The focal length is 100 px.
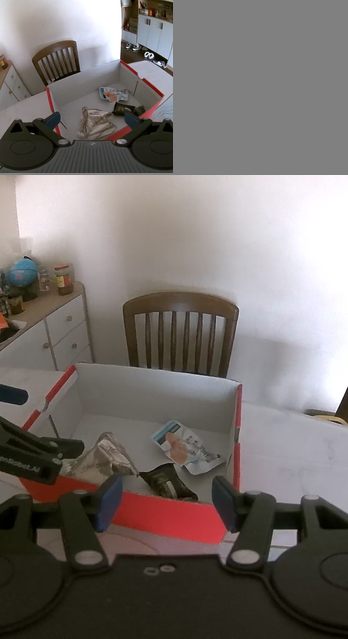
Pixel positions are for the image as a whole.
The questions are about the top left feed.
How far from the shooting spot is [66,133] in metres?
0.271

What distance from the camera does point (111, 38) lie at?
1.075 meters

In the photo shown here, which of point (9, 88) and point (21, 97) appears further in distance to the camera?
point (21, 97)

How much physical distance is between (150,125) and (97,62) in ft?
3.966

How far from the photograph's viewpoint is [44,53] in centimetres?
82.3

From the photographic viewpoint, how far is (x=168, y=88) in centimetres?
35.0

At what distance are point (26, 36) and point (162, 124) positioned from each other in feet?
3.423

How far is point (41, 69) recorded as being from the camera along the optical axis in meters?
0.900

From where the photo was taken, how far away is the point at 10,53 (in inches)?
28.93

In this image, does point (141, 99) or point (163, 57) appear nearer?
point (141, 99)

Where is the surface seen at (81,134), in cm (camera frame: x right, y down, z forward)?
(-1.7, 13.5, 25.7)

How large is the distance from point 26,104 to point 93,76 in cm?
32.6

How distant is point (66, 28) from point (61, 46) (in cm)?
18.9

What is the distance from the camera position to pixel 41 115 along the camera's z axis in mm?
346

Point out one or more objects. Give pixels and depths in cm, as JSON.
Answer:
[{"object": "dark packet", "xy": [123, 108], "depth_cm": 28.4}, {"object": "crumpled silver foil packet", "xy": [96, 124], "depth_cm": 25.5}, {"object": "white-and-blue pouch", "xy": [113, 93], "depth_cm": 35.1}, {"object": "wooden chair", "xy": [56, 60], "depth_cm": 96.6}]

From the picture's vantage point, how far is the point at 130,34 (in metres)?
2.288

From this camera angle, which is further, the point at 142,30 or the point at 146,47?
the point at 146,47

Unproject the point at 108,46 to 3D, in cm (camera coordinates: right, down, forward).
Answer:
(26.5, -49.6, 113.8)
